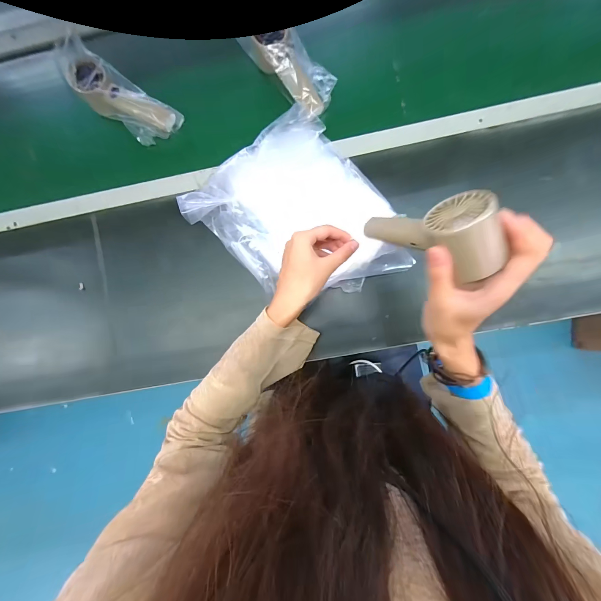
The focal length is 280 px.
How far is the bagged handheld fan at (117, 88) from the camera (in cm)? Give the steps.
Opposite edges: (55, 48), (170, 136)
Actual span ≈ 23.5 cm
Span in pixels = √((170 - 55)² + (136 - 48)²) = 145 px
Depth = focal length × actual span / span in pixels = 280 × 23.5 / 145 = 45.4 cm
